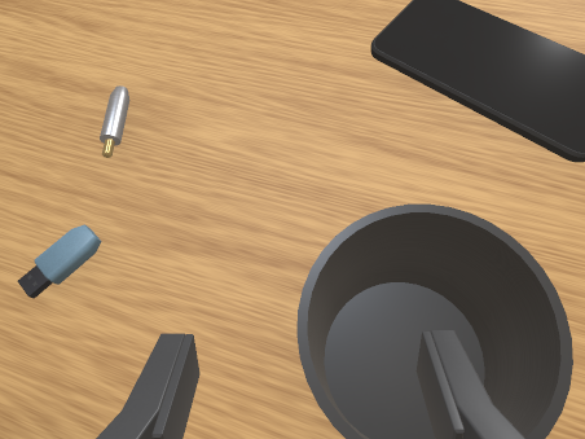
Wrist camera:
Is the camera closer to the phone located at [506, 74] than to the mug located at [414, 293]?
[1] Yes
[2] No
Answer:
2
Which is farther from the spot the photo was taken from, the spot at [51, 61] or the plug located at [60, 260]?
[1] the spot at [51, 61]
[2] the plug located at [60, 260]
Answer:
1
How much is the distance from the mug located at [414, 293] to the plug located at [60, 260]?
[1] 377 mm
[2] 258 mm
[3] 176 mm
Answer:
3
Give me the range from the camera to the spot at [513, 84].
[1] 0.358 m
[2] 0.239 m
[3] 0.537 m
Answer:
2
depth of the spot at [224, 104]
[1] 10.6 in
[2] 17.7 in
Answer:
1
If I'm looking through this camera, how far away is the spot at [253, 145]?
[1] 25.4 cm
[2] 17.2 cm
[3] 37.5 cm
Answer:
1
